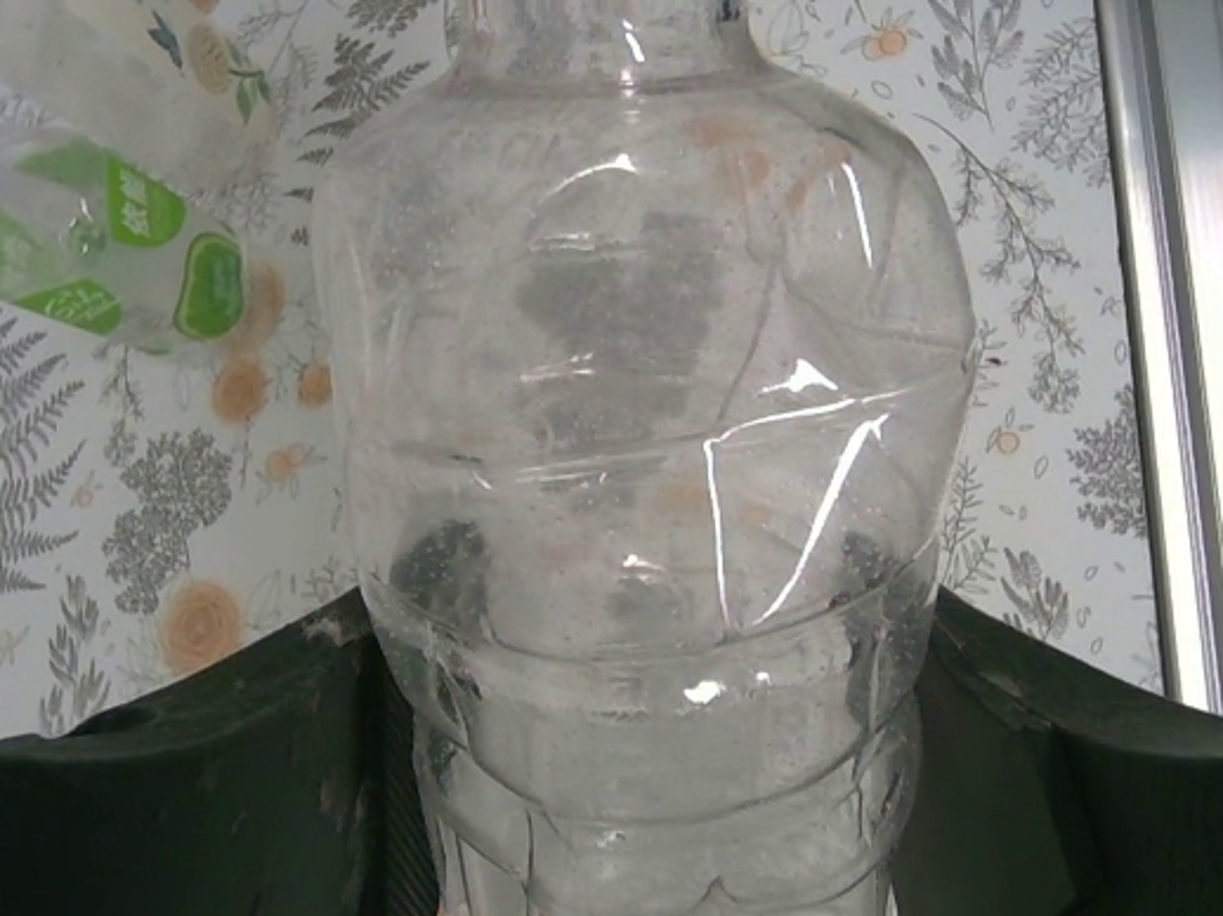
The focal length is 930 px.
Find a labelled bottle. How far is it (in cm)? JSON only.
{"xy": [31, 218], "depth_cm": 31.5}
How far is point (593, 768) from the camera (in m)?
0.078
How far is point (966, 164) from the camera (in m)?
0.360
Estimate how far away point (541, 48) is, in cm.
8.0
